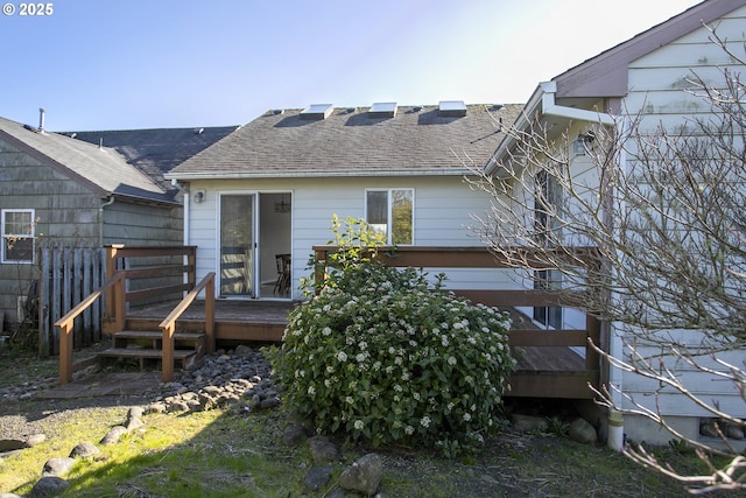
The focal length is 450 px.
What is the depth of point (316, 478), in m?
2.945
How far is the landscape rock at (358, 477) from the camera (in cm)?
280.0
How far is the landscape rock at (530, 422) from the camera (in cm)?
401.6
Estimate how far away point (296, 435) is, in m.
3.532
